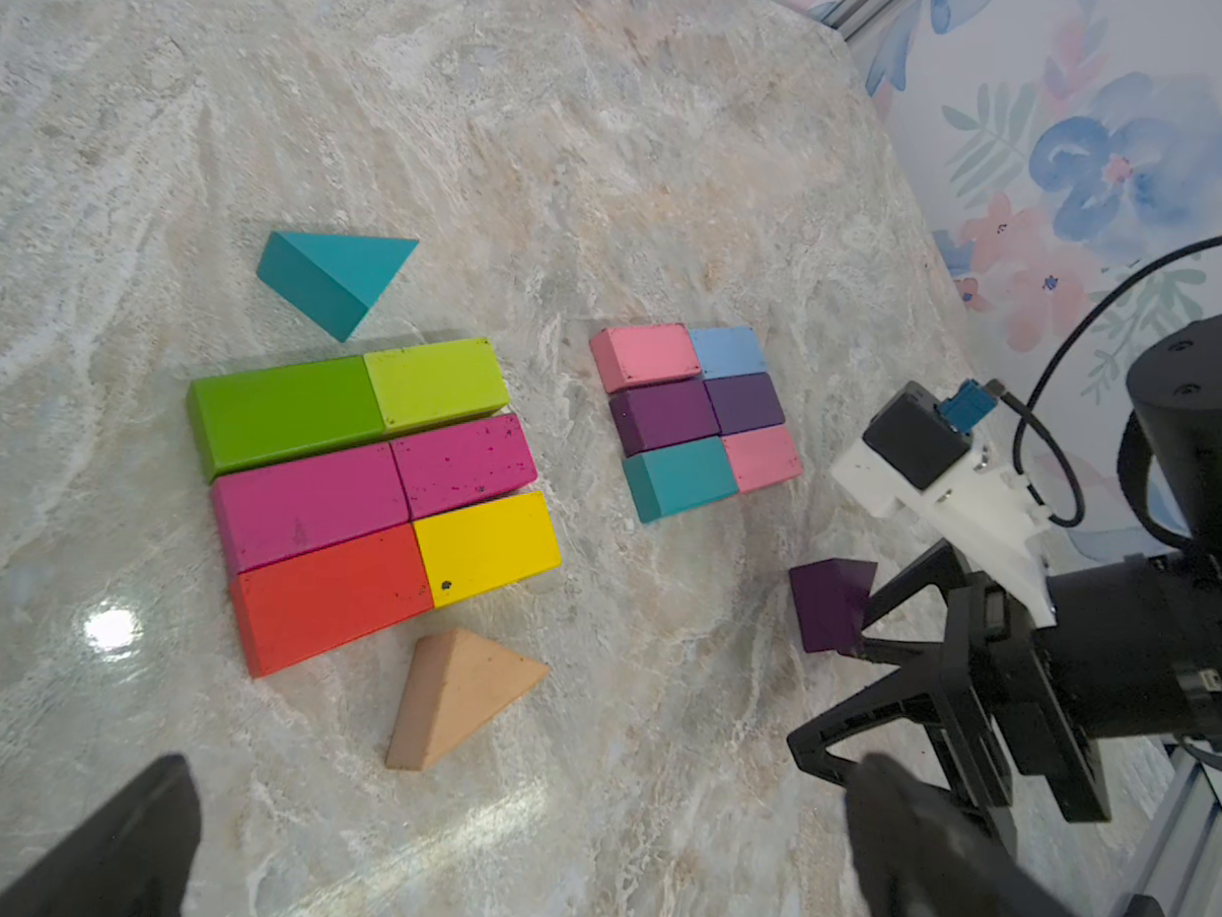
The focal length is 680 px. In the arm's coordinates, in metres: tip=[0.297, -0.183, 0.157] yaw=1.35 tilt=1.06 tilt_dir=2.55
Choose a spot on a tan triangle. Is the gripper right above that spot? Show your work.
Tan triangle: at (471, 677)
Going straight down, the gripper lands at: (267, 778)
Error right in the picture ≈ 0.053 m
Error up in the picture ≈ 0.026 m
Picture right, in the arm's axes = (cos(yaw), sin(yaw)) = (cos(1.35), sin(1.35)) = (0.219, 0.976)
Picture up, in the arm's axes = (-sin(yaw), cos(yaw)) = (-0.976, 0.219)
Move = error right × picture right + error up × picture up = 0.053 × (0.219, 0.976) + 0.026 × (-0.976, 0.219) = (-0.014, 0.057) m
Goal = tip + move = (0.297, -0.183) + (-0.014, 0.057) = (0.283, -0.126) m
Distance to move = √((-0.014)² + 0.057²) = 0.059 m
Lined up (within 0.02 m)? 0.059 ≥ 0.02, so no
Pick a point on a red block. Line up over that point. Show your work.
Red block: at (342, 592)
Going straight down, the gripper lands at: (267, 778)
Error right in the picture ≈ 0.011 m
Error up in the picture ≈ 0.050 m
Picture right, in the arm's axes = (cos(yaw), sin(yaw)) = (cos(1.35), sin(1.35)) = (0.219, 0.976)
Picture up, in the arm's axes = (-sin(yaw), cos(yaw)) = (-0.976, 0.219)
Move = error right × picture right + error up × picture up = 0.011 × (0.219, 0.976) + 0.050 × (-0.976, 0.219) = (-0.046, 0.022) m
Goal = tip + move = (0.297, -0.183) + (-0.046, 0.022) = (0.251, -0.161) m
Distance to move = √((-0.046)² + 0.022²) = 0.051 m
Already lined up (within 0.02 m)? 0.051 ≥ 0.02, so no
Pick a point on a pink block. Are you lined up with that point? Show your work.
Pink block: at (463, 466)
Going straight down, the gripper lands at: (267, 778)
Error right in the picture ≈ 0.054 m
Error up in the picture ≈ 0.099 m
Picture right, in the arm's axes = (cos(yaw), sin(yaw)) = (cos(1.35), sin(1.35)) = (0.219, 0.976)
Picture up, in the arm's axes = (-sin(yaw), cos(yaw)) = (-0.976, 0.219)
Move = error right × picture right + error up × picture up = 0.054 × (0.219, 0.976) + 0.099 × (-0.976, 0.219) = (-0.085, 0.074) m
Goal = tip + move = (0.297, -0.183) + (-0.085, 0.074) = (0.212, -0.109) m
Distance to move = √((-0.085)² + 0.074²) = 0.113 m
Lined up (within 0.02 m)? 0.113 ≥ 0.02, so no
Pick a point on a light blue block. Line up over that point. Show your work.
Light blue block: at (329, 275)
Going straight down, the gripper lands at: (267, 778)
Error right in the picture ≈ -0.011 m (measured in the arm's xy plane; from this camera angle, the point appears right of the landing spot)
Error up in the picture ≈ 0.149 m
Picture right, in the arm's axes = (cos(yaw), sin(yaw)) = (cos(1.35), sin(1.35)) = (0.219, 0.976)
Picture up, in the arm's axes = (-sin(yaw), cos(yaw)) = (-0.976, 0.219)
Move = error right × picture right + error up × picture up = -0.011 × (0.219, 0.976) + 0.149 × (-0.976, 0.219) = (-0.148, 0.022) m
Goal = tip + move = (0.297, -0.183) + (-0.148, 0.022) = (0.149, -0.161) m
Distance to move = √((-0.148)² + 0.022²) = 0.150 m
Already lined up (within 0.02 m)? 0.150 ≥ 0.02, so no
